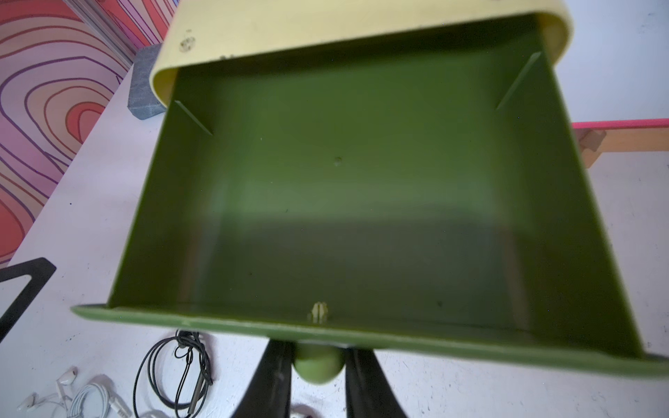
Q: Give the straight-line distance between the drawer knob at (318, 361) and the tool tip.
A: 1.2cm
